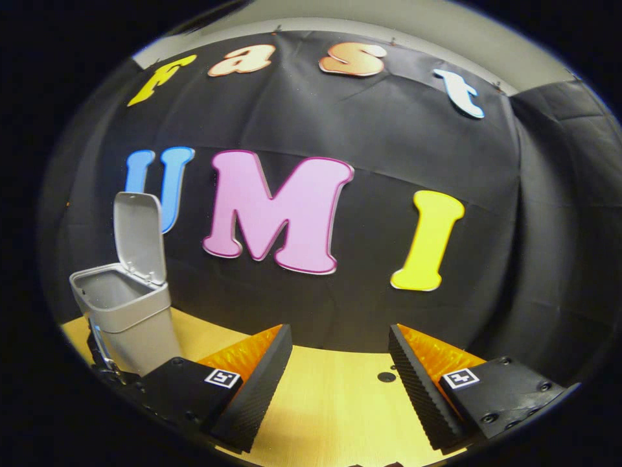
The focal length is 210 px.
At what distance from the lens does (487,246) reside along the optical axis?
1.512ft

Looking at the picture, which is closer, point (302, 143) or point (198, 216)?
point (302, 143)

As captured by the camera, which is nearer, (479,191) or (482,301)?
(479,191)

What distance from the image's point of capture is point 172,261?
530 millimetres

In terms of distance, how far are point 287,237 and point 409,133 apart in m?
0.43

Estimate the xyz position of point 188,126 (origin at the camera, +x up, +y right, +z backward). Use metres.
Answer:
(0.348, -0.367, -0.444)

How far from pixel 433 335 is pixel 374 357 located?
0.722 ft

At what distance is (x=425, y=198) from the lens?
449 mm

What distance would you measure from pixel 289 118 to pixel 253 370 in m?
0.54

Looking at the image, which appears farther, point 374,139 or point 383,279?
point 383,279

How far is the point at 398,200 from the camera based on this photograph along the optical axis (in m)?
0.45

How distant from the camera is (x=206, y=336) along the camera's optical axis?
0.52 meters

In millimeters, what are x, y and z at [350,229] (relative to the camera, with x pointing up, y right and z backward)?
(11, 92, -472)

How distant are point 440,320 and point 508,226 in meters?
0.43

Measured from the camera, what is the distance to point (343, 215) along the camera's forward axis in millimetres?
466

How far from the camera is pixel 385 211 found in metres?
0.46

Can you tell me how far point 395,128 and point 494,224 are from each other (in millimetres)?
445

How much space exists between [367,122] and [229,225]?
44.7 cm

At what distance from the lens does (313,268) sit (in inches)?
19.45

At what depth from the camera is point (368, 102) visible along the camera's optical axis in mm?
426

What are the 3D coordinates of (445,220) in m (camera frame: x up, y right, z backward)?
(0.040, 0.348, -0.455)
